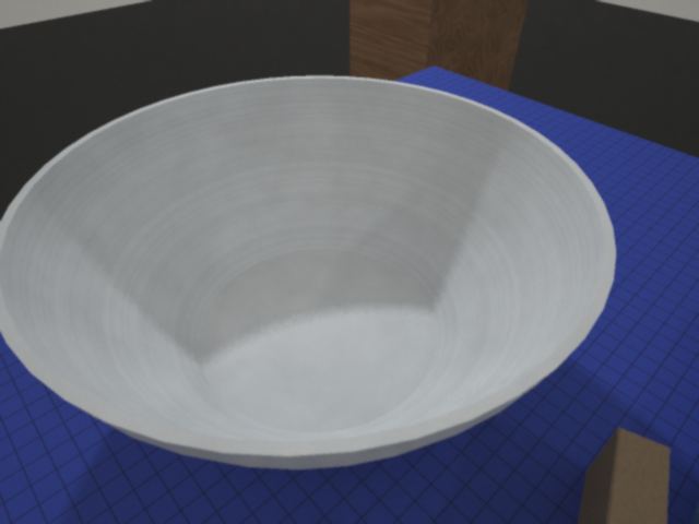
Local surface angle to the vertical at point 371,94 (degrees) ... 14°
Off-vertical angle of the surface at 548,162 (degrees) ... 14°
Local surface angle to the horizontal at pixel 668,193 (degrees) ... 0°
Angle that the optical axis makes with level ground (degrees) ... 42°
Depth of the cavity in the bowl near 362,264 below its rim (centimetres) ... 10 cm
